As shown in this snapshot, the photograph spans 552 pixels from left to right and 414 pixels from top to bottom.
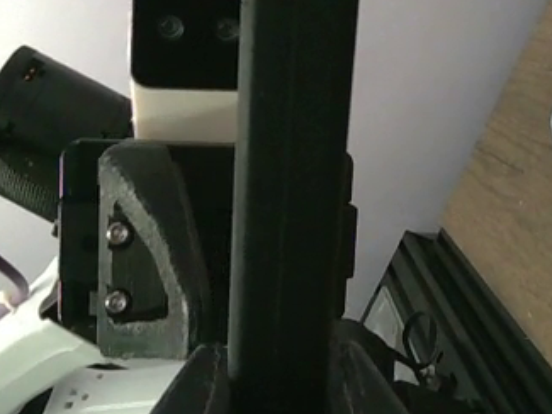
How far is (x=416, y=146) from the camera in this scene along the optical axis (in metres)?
0.719

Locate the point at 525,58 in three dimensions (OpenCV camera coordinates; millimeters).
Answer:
(232, -138, 607)

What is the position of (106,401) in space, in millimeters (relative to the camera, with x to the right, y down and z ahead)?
(-112, 127, 448)

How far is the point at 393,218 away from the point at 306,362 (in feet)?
2.232

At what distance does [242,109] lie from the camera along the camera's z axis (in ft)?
0.239

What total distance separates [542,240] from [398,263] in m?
0.261

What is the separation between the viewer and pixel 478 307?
21.33 inches

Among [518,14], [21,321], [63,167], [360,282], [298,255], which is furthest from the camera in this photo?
[360,282]

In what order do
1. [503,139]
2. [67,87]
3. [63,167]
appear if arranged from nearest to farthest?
1. [63,167]
2. [67,87]
3. [503,139]

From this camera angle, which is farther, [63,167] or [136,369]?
[136,369]

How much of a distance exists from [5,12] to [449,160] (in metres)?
0.483

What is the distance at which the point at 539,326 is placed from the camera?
1.498 ft

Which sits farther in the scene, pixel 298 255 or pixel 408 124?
pixel 408 124

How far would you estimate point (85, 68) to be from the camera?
64.8cm

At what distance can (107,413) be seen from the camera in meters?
0.443

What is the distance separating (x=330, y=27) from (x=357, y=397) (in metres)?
0.041

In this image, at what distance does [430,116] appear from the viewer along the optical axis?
0.707 meters

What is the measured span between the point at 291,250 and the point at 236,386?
0.061 ft

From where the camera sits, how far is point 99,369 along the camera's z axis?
0.465m

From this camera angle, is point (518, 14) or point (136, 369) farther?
point (518, 14)

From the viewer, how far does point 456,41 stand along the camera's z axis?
68.0cm

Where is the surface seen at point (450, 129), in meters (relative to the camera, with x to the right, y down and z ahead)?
(0.189, -0.084, 0.713)
